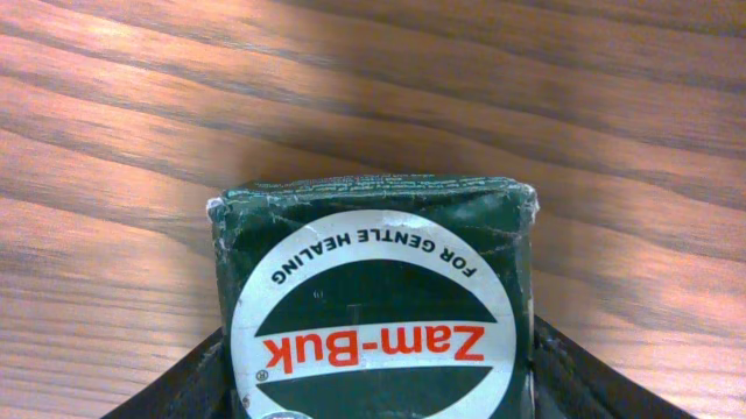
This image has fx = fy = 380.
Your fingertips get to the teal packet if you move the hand 0.2 cm to the right, 2.5 cm up and 1.5 cm back.
